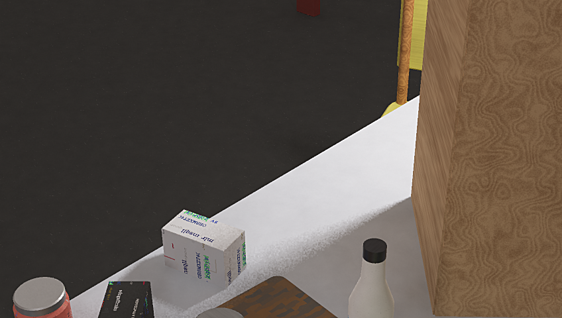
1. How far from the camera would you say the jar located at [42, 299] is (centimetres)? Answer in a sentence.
The jar located at [42, 299] lies at roughly 115.6cm from the camera.
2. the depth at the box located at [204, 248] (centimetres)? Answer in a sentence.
Looking through the camera, the box located at [204, 248] is about 130.4cm away.
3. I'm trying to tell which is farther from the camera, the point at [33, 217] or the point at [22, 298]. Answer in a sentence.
In terms of distance to the camera, between the point at [33, 217] and the point at [22, 298] the larger belongs to the point at [33, 217].
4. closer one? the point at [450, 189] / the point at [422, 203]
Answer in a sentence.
In this photo, of the point at [450, 189] and the point at [422, 203], the one closer to the camera is the point at [450, 189].
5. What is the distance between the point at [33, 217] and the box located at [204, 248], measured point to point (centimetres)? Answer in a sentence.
As the crow flies, the point at [33, 217] to the box located at [204, 248] is 147.1cm.
